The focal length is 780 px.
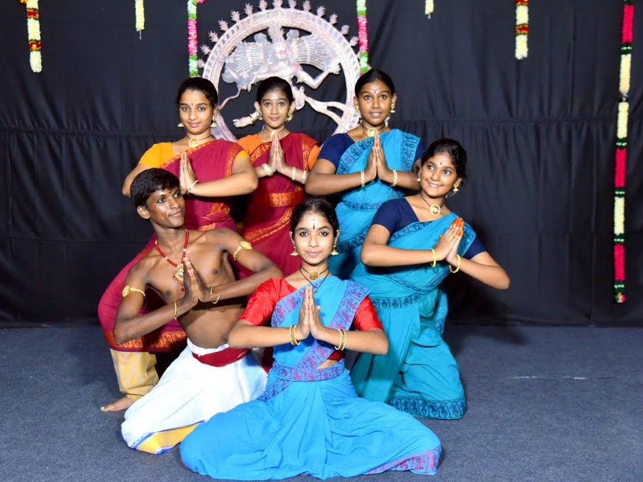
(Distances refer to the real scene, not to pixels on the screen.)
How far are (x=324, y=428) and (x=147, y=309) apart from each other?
49.4 inches

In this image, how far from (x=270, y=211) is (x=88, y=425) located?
136 cm

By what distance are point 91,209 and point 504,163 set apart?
9.03 ft

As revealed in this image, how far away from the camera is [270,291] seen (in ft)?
9.89

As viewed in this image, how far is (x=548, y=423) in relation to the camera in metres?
3.47

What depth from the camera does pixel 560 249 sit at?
525 centimetres

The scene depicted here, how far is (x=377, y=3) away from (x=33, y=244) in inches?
109

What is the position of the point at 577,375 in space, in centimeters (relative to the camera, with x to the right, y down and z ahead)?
(135, 71, 416)

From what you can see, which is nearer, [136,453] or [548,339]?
[136,453]

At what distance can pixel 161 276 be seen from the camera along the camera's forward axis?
3329mm

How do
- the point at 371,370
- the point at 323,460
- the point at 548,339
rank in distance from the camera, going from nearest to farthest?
the point at 323,460
the point at 371,370
the point at 548,339

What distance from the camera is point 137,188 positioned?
3.26 meters

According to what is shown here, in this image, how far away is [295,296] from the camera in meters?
2.98

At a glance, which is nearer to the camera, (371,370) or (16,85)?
(371,370)

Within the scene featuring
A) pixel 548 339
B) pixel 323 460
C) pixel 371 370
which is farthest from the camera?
pixel 548 339

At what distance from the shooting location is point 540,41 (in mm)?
5089

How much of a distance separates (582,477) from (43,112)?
12.9ft

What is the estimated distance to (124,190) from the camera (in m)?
3.65

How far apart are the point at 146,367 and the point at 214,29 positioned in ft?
7.66

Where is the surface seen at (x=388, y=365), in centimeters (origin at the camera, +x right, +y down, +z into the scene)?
(30, 56, 353)

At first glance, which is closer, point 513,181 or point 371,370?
point 371,370

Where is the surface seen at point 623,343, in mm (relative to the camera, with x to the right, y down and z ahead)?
(1825, 623, 4807)

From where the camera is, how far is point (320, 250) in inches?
116
